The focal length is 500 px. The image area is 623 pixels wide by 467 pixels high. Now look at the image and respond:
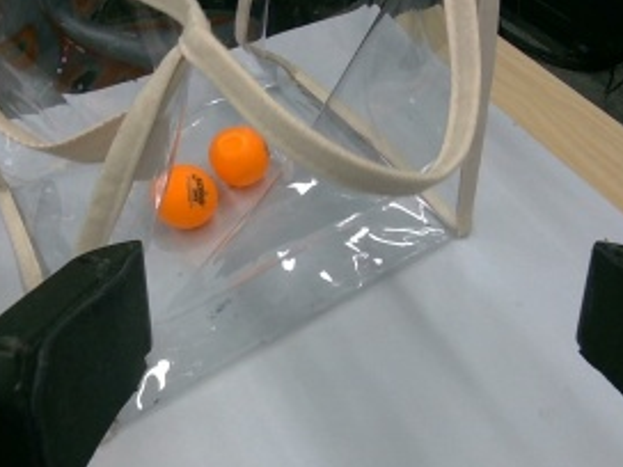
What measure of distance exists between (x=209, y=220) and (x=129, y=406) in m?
0.126

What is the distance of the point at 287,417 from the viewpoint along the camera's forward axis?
258 millimetres

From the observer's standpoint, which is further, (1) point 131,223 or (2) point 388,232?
(2) point 388,232

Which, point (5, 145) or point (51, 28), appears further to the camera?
point (5, 145)

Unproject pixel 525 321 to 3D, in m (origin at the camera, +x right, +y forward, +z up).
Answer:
(0.124, 0.286, -0.051)

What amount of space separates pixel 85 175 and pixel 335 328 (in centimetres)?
21.5

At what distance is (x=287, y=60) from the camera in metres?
0.412

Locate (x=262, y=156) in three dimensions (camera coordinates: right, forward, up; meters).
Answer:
(-0.033, 0.341, 0.052)

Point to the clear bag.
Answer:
[342,223]

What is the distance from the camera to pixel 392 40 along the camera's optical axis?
0.681 feet

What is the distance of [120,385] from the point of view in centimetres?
7.8

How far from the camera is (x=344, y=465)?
0.243 m

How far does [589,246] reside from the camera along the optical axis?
31.6 centimetres

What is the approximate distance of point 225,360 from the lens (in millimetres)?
277

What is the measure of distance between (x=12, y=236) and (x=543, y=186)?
1.181 ft

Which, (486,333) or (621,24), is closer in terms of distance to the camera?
(486,333)

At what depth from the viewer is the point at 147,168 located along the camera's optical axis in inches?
6.71

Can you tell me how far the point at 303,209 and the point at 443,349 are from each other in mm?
130
